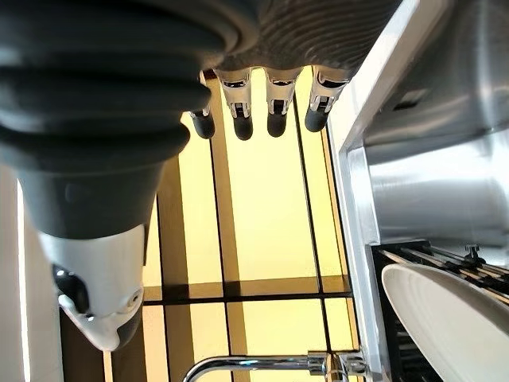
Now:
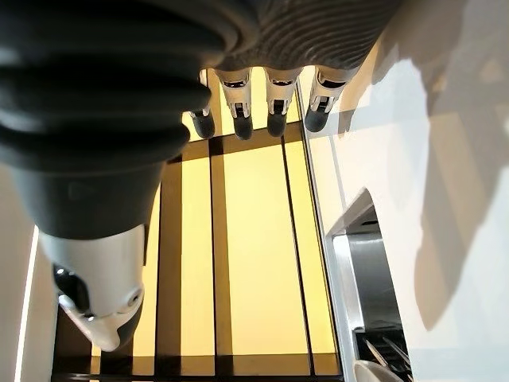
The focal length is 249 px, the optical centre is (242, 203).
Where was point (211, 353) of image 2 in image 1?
[219, 280]
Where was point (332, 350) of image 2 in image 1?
[342, 273]
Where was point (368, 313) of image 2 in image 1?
[385, 228]
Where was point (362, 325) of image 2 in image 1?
[377, 239]
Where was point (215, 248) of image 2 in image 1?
[216, 179]
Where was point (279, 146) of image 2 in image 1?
hidden
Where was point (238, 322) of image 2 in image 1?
[245, 251]
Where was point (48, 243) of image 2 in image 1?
on the gripper
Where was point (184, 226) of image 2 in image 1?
[182, 157]
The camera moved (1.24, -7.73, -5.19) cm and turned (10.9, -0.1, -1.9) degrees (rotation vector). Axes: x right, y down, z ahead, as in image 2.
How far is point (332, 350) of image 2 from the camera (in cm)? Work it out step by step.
Same point in image 1: (342, 273)
Lens distortion: small
Corrected for the turn = (342, 273) rotated by (-10.9, 0.1, 1.9) degrees = (347, 331)
Parallax in y = 331 - 350 = -19 px
Pixels from centre = 331 - 203 = 128 px
Depth = (focal length * move down - pixels from centre * move ahead) / parallax = (249 * (-7.73) - 128 * (-5.19)) / (-19) = (-1924.77 - (-664.32)) / (-19) = -1260.45 / (-19) = 66.3 cm
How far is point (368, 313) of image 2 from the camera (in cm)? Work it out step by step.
Same point in image 1: (385, 228)
Lens distortion: small
Corrected for the turn = (385, 228) rotated by (-10.9, 0.1, 1.9) degrees = (390, 282)
Parallax in y = 282 - 313 = -31 px
Pixels from centre = 282 - 203 = 79 px
Depth = (focal length * move down - pixels from centre * move ahead) / parallax = (249 * (-7.73) - 79 * (-5.19)) / (-31) = (-1924.77 - (-410.01)) / (-31) = -1514.76 / (-31) = 48.9 cm
